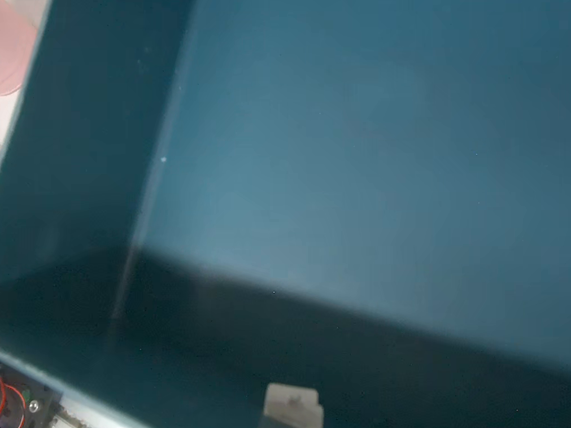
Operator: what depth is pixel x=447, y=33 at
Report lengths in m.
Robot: 0.139 m.
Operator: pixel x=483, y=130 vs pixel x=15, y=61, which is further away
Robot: Pixel x=15, y=61.
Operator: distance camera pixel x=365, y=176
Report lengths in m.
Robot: 0.137 m.
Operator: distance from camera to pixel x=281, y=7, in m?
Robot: 0.154 m.
